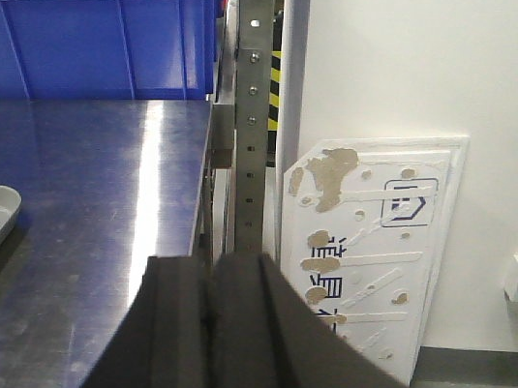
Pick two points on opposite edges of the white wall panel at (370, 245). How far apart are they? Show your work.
True size ≈ 31.3 cm
Endpoints: (283, 225), (439, 261)
Size in pixels = √((439 − 283)² + (261 − 225)²) = 160 px
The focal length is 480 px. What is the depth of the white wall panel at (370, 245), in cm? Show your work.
Distance from the camera = focal length × true size ÷ size in pixels = 480 × 31.3 ÷ 160 = 93.9 cm
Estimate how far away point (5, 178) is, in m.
0.435
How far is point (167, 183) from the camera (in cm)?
42.2
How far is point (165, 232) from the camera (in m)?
0.358
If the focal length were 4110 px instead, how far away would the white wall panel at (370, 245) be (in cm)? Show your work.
Distance from the camera = focal length × true size ÷ size in pixels = 4110 × 31.3 ÷ 160 = 804.0 cm
